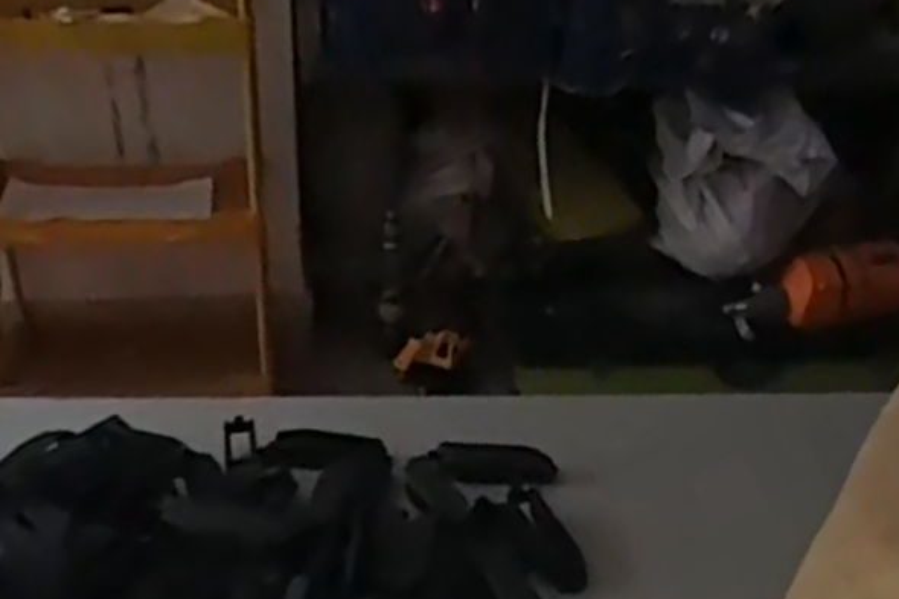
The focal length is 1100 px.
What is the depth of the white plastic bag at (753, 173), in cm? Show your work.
Endpoints: (648, 163), (837, 163)
Physical span ≈ 30.7 cm
Span in the image = 837 - 648 = 189 px
Depth = focal length × physical span / span in the image = 1100 × 30.7 / 189 = 178.7 cm
